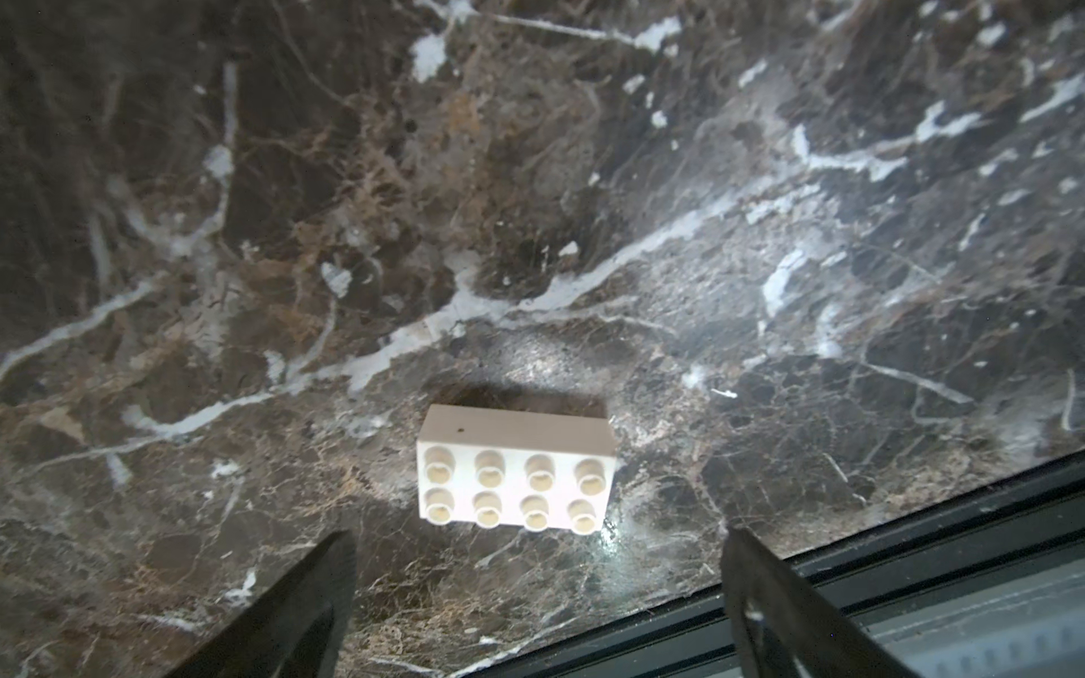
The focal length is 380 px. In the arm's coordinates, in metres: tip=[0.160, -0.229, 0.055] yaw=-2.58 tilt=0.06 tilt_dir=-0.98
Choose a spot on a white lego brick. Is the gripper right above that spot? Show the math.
White lego brick: pixel (506, 467)
Going straight down, the gripper lands at: (538, 471)
Gap right in the image: about -0.011 m
Gap up in the image: about 0.002 m
Image right, in the arm's axes = (cos(yaw), sin(yaw)) = (cos(-2.58), sin(-2.58)) = (-0.846, -0.533)
Image up, in the arm's axes = (-sin(yaw), cos(yaw)) = (0.533, -0.846)
Move = gap right * image right + gap up * image up = -0.011 * (-0.846, -0.533) + 0.002 * (0.533, -0.846) = (0.010, 0.004) m
New position = tip + move = (0.160, -0.229) + (0.010, 0.004) = (0.170, -0.225) m
Distance to move = sqrt(0.010^2 + 0.004^2) = 0.011 m
Lined up (within 0.02 m)? 0.011 < 0.02, so yes
